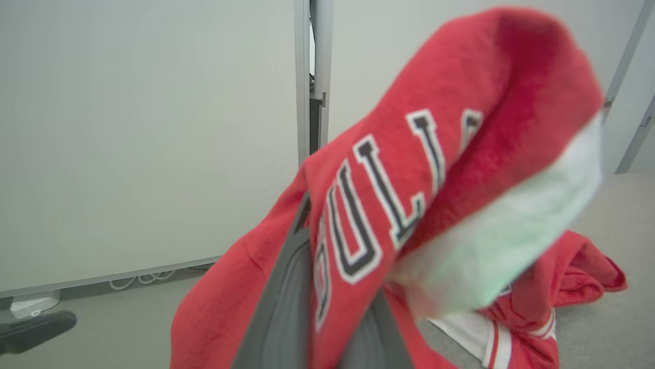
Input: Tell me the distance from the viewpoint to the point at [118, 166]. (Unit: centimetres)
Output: The range from the camera to the point at [118, 166] is 51.0 centimetres.
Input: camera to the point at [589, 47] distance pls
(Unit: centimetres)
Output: The point at [589, 47] has a depth from the camera of 73.9 centimetres.
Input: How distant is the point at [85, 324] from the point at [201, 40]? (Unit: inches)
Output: The vector from the point at [201, 40] to the point at [85, 324] has a length of 27.9 inches.
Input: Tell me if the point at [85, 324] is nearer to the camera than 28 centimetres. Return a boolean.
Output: false
